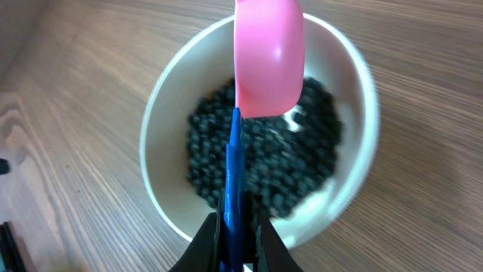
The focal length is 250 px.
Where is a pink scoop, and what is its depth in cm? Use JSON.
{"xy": [269, 19], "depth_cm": 11.5}
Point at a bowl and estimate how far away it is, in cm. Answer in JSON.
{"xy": [198, 70], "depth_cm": 24.3}
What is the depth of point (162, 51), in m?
0.38
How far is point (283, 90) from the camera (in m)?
0.12
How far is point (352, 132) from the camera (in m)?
0.21
